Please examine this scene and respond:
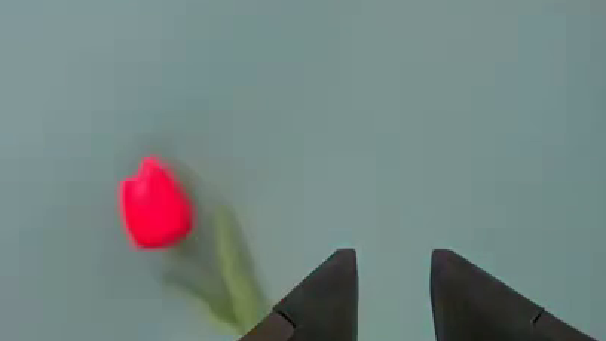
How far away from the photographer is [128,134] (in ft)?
0.93

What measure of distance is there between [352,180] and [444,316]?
213 mm

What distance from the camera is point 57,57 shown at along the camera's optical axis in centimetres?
27.2

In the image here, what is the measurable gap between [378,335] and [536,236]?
0.13 m

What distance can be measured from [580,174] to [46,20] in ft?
1.11

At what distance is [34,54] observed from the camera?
271 millimetres

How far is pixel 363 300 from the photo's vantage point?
313 mm

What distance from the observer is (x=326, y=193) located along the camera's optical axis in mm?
299

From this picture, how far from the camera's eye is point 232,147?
289mm

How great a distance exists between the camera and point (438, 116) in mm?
300

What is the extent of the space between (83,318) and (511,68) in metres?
0.30

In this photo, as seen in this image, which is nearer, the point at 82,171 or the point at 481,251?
the point at 82,171

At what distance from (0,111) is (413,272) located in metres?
0.26

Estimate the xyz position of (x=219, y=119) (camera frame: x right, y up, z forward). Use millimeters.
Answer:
(-47, 29, 286)

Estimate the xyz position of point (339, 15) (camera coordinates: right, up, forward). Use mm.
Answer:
(22, 90, 284)

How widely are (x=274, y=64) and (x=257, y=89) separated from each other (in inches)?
0.68

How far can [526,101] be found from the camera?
11.99 inches

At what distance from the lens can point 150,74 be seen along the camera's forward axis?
279mm

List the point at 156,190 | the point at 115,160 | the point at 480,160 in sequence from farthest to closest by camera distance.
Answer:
the point at 480,160, the point at 115,160, the point at 156,190

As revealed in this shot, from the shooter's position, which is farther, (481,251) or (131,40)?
(481,251)

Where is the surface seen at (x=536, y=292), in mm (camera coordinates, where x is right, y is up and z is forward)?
(169, -88, 328)

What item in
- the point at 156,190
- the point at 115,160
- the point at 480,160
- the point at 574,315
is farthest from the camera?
the point at 574,315

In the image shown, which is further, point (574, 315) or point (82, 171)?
point (574, 315)
